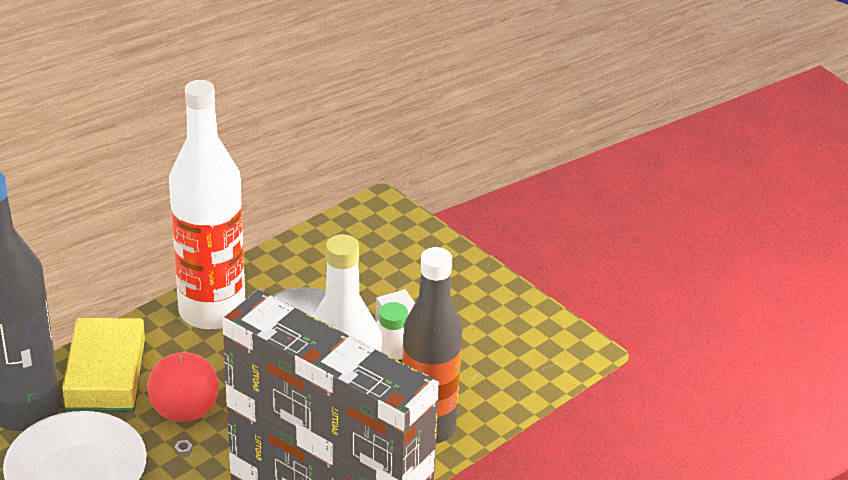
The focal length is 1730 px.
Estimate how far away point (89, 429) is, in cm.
179.9
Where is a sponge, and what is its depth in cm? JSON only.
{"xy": [104, 365], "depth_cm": 184.1}
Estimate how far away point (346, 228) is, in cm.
209.3
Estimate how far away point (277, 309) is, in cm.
153.5
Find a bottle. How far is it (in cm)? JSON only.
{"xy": [436, 337], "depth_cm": 172.6}
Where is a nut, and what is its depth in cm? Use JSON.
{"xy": [185, 451], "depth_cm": 178.6}
